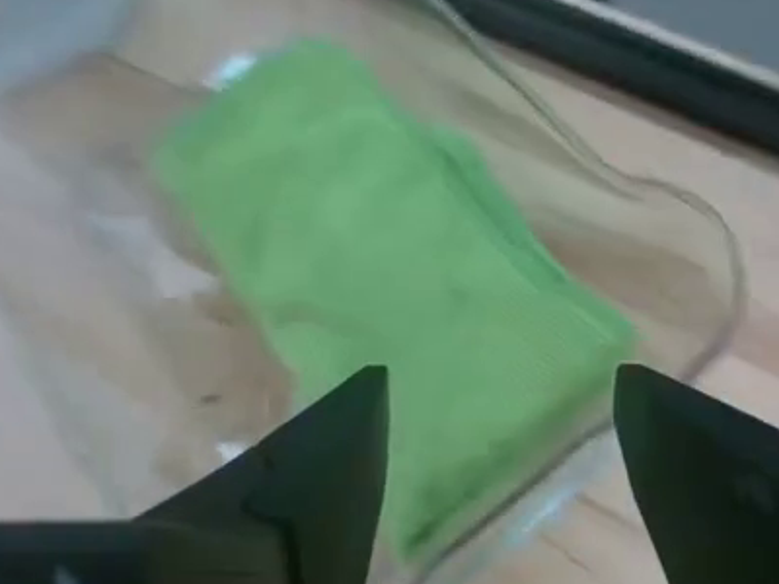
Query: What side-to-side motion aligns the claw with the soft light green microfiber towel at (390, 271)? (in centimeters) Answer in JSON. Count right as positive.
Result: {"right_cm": -3.3}
